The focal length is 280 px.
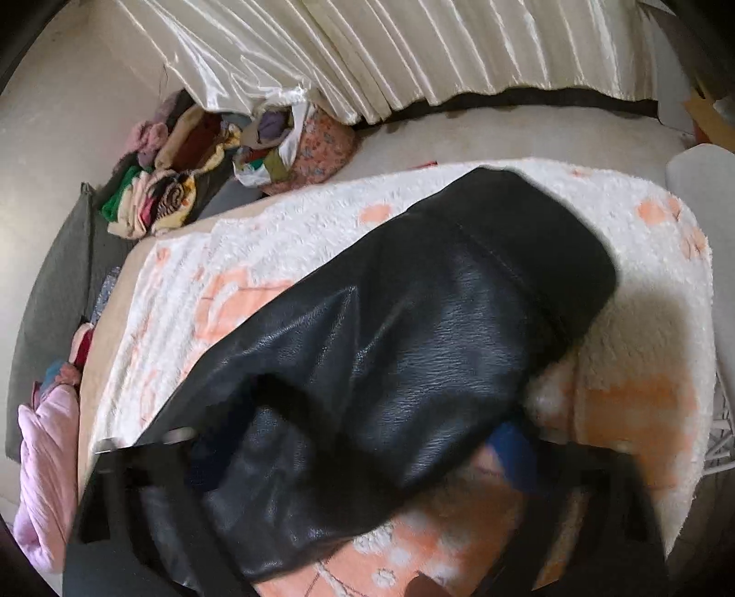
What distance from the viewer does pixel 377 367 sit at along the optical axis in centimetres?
9.6

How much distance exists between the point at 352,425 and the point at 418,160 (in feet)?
3.782

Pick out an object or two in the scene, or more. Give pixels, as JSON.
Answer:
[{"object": "white chair", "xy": [707, 207]}]

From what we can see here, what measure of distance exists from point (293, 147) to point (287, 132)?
89 mm

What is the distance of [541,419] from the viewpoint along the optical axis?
8.3cm

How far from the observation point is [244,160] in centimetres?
119.0

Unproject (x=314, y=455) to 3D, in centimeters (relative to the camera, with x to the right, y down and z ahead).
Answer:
(-1.9, 5.8, 9.4)

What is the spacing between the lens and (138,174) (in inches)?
40.32

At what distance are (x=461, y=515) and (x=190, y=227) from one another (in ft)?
2.018

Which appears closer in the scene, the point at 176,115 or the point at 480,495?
the point at 480,495

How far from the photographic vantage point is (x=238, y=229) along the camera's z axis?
10.84 inches

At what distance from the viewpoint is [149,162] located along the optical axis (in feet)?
3.432

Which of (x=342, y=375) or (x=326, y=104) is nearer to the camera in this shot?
(x=342, y=375)

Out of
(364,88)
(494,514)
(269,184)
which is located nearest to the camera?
(494,514)

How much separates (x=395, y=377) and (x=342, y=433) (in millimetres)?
29

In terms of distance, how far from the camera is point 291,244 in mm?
206

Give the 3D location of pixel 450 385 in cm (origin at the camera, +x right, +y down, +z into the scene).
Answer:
(2.9, 2.8, 8.9)

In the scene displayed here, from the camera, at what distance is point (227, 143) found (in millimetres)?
1269
